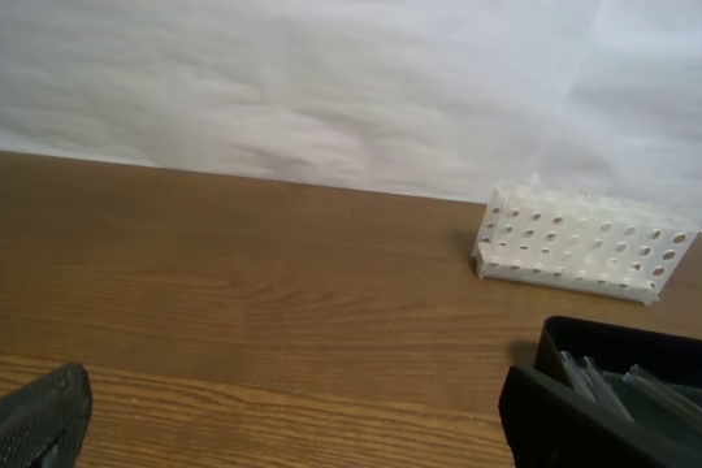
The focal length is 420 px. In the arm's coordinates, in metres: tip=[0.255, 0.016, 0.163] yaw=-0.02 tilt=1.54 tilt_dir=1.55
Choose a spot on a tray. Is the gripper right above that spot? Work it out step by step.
Tray: at (628, 334)
Going straight down, the gripper lands: below the picture
Gap right in the picture: about 0.264 m
Gap up in the picture: about 0.200 m
Picture right, in the arm's axes = (cos(yaw), sin(yaw)) = (cos(-0.02), sin(-0.02)) = (1.000, -0.020)
Picture up, in the arm's axes = (-sin(yaw), cos(yaw)) = (0.020, 1.000)
Move = gap right * picture right + gap up * picture up = 0.264 * (1.000, -0.020) + 0.200 * (0.020, 1.000) = (0.268, 0.195) m
New position = tip + move = (0.255, 0.016) + (0.268, 0.195) = (0.523, 0.211) m
Distance to move = sqrt(0.268^2 + 0.195^2) = 0.331 m
Lined up (within 0.02 m)? 0.331 >= 0.02, so no
